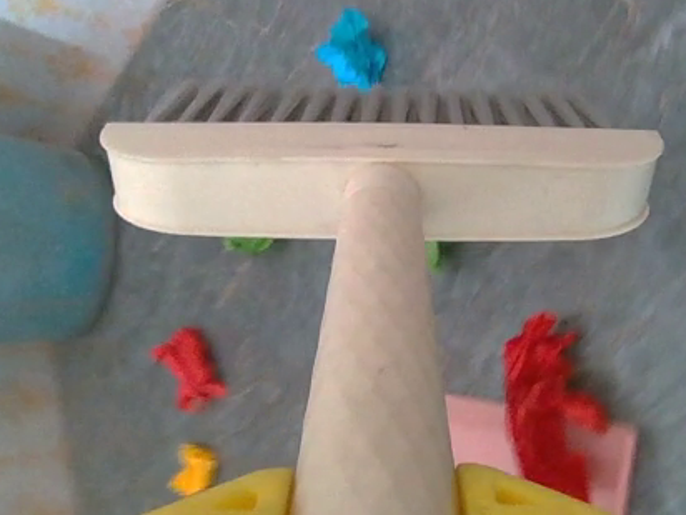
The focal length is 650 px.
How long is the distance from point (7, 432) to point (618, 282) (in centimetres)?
74.4

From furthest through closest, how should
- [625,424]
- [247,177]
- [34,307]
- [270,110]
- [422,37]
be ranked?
[34,307]
[422,37]
[625,424]
[270,110]
[247,177]

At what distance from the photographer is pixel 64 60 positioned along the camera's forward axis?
72.6cm

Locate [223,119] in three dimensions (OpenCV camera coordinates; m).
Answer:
(-0.036, -0.042, 0.201)

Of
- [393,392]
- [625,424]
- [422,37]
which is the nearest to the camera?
[393,392]

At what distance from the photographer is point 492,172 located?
0.550 feet

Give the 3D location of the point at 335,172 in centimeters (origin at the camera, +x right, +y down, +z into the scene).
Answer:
(-0.2, -2.2, 17.0)

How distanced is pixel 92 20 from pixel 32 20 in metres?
0.057

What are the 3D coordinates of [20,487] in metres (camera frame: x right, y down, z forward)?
(-0.370, 0.265, 0.765)

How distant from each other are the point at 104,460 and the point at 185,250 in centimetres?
26.3

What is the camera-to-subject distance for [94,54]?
0.729 metres

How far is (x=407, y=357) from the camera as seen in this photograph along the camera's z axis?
0.102 metres

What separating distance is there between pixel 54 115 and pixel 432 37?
569 mm

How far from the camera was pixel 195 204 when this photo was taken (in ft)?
0.582

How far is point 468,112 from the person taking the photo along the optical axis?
8.06 inches

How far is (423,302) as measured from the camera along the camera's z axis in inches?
4.72

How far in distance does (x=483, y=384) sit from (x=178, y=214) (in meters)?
0.224

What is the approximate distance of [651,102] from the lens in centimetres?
29.1

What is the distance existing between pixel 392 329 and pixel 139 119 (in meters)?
0.630

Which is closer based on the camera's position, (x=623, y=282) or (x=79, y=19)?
(x=623, y=282)

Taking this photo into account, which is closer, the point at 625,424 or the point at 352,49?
the point at 625,424

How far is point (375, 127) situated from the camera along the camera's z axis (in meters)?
0.182

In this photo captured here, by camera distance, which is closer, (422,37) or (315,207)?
(315,207)
